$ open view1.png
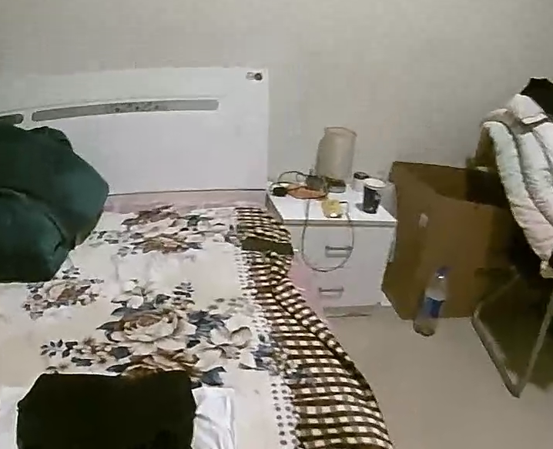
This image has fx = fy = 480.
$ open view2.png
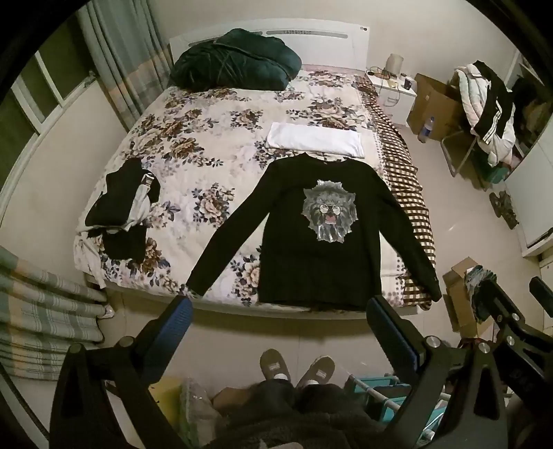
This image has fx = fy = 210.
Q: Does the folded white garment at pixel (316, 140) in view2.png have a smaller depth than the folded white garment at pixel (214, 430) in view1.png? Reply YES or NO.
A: NO
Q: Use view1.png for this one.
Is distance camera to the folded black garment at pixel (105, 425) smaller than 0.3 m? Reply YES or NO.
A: NO
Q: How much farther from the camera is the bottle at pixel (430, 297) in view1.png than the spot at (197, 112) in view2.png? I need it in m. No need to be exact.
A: 0.8 m
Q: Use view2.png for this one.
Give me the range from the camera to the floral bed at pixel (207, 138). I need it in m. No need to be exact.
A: 1.0 m
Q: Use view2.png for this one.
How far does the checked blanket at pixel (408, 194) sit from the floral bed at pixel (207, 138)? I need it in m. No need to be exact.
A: 1.0 m
